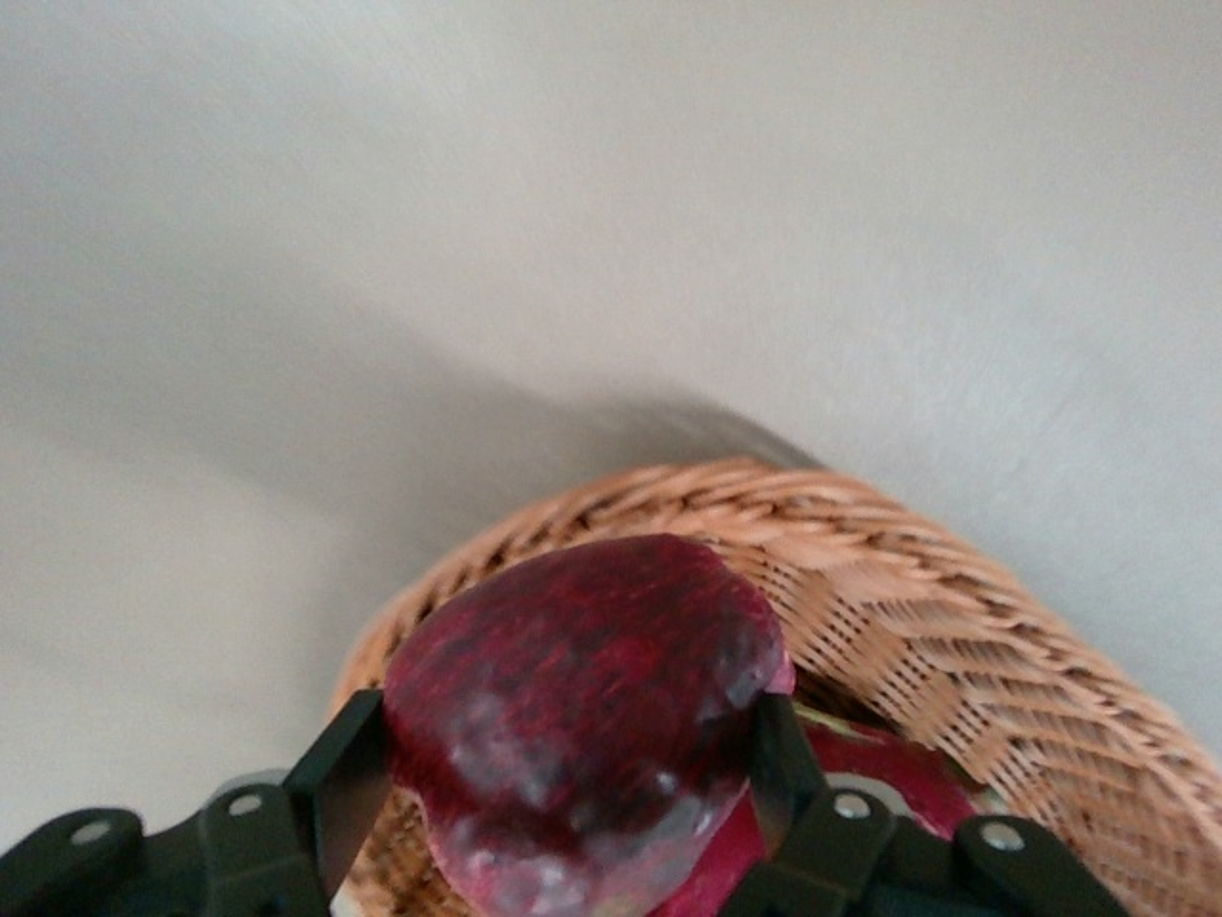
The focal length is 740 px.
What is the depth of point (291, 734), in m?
0.299
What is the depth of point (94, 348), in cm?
25.7
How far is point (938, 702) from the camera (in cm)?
28.0
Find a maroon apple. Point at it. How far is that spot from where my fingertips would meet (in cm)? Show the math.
Where the fingertips would meet: at (570, 746), depth ≈ 16.4 cm
Maroon apple: at (569, 702), depth ≈ 12.4 cm
Ahead = object depth − fingertip depth = 12.4 − 16.4 = -4.0 cm
Right of the fingertips ≈ 0.2 cm
Down from the fingertips ≈ -2.3 cm
Total distance = √(ahead² + right² + down²) = √((-4.0)² + 0.2² + (-2.3)²) = 4.6 cm
